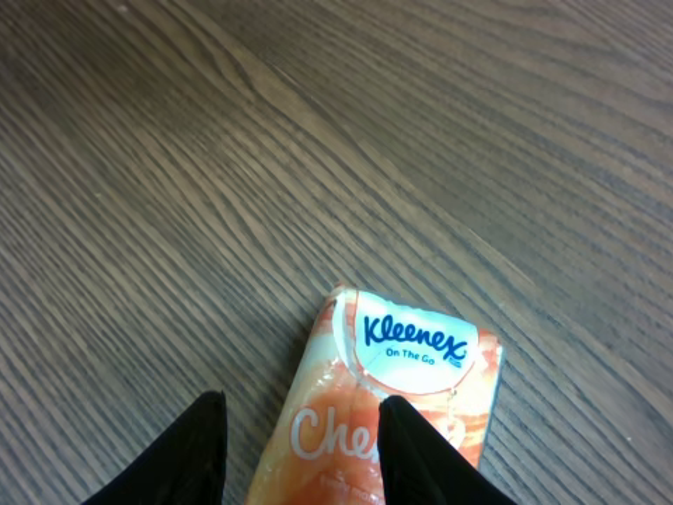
Prompt: What's the range from the camera to the Kleenex pack at [415, 344], in centimetres?
Response: 12.4

Prompt: the camera and the point at [14, 180] less than 6.3 centimetres apart? (Y/N)
Response: N

Prompt: Can you tell how much farther the camera is from the point at [28, 208] than from the point at [48, 455], in centimetres?
Response: 2.5

Prompt: The Kleenex pack at [415, 344] to the point at [592, 188], how far, in centimetres?
Response: 10.9

Prompt: Which is further into the scene, the point at [415, 31] or the point at [394, 366]?
Response: point at [415, 31]

Prompt: What distance separates the point at [352, 209] from the camera, in centimetres?
Response: 16.7

Prompt: Please tell me the depth of the point at [592, 188] as seen from the camera. (Unit: centimetres)
Response: 18.3

